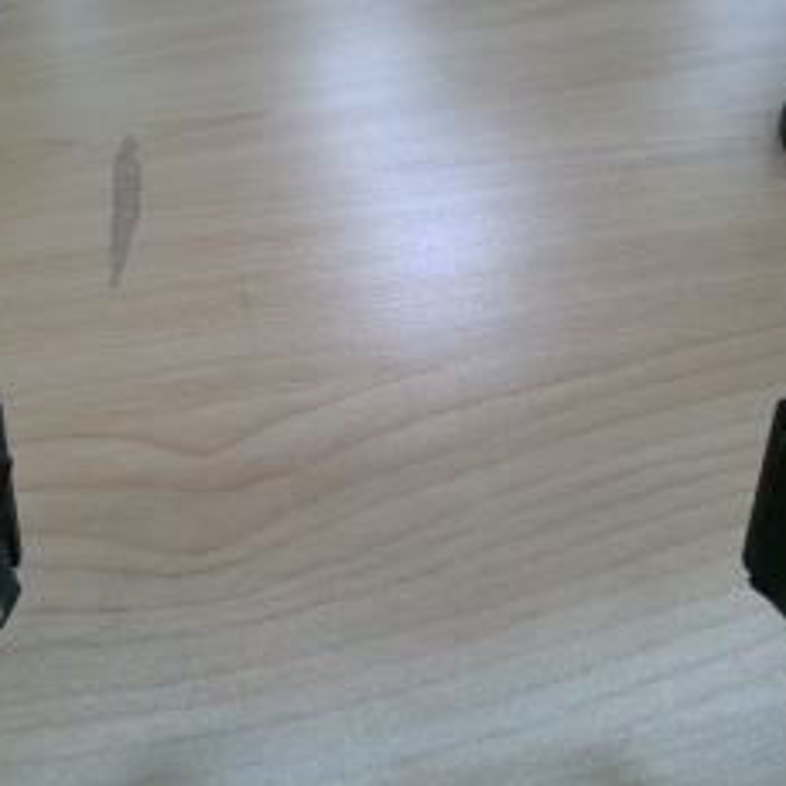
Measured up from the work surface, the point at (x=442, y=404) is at 0 cm.
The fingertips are 4 cm off the work surface.
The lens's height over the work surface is 12 cm.
